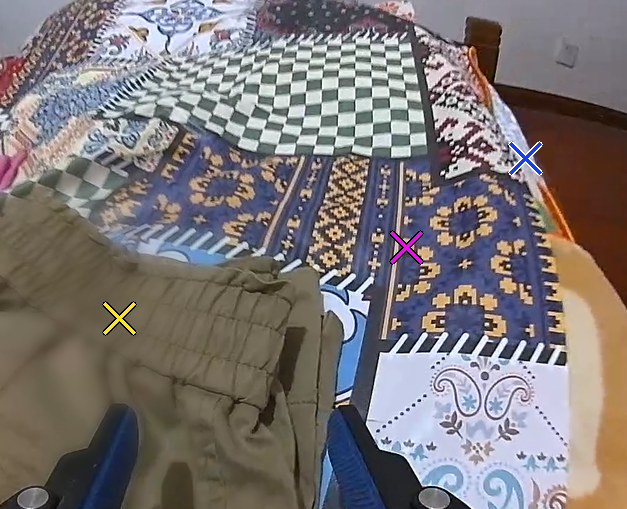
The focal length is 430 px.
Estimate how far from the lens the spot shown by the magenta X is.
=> 246 millimeters.
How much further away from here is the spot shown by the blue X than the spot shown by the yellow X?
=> 312 millimeters.
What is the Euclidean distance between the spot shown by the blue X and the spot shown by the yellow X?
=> 486 millimeters.
